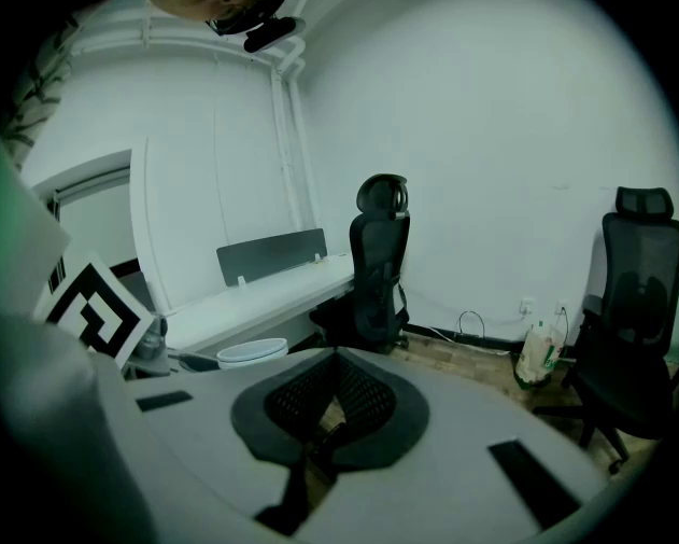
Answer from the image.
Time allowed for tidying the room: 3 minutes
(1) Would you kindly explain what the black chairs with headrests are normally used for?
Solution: They are normally used for sitting on, often while working at a desk.
(2) How far does the black office chair at (380, 266) lie from the point of view of this shot?
Solution: 0.830 metres
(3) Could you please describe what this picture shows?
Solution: It is a wide-angle view of a room with white walls, a white desk with a dark divider, black office chairs, a white and green bag, and a black-and-white square marker on the left.
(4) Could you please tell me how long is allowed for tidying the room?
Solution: The time allowed for tidying the room is 3 minutes.
(5) What's the depth to the spot at (342, 255)?
Solution: 1.284 metres
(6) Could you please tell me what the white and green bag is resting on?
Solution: On the floor
